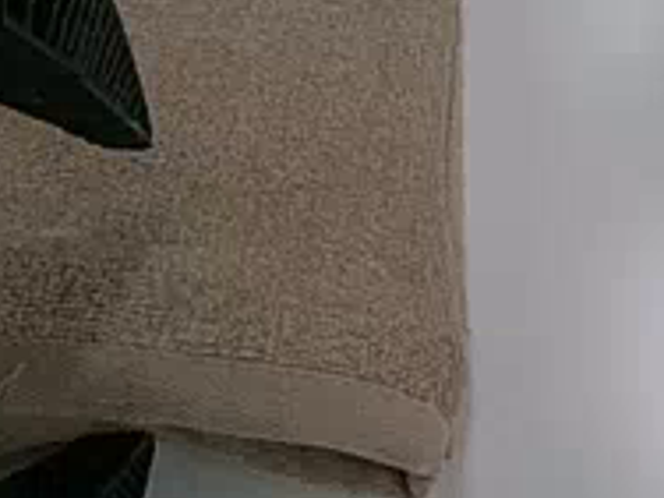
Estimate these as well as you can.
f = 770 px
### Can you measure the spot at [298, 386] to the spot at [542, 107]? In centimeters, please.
17.6

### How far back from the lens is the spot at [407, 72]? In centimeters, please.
26.9

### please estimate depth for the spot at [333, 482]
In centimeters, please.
19.2

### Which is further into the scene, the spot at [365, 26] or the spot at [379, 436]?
spot at [365, 26]

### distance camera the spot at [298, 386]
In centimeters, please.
18.0

